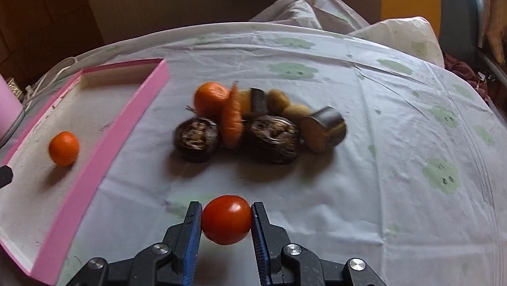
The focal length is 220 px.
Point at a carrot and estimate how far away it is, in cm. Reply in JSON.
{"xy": [231, 120], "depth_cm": 17.8}
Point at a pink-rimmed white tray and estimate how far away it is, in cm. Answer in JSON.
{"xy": [44, 187], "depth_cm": 18.0}
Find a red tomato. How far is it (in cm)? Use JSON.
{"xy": [227, 215], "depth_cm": 11.0}
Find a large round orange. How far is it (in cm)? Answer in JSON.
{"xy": [64, 146], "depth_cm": 17.8}
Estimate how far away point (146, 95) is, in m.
0.237
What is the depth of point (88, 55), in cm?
45.3
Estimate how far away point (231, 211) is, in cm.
11.2
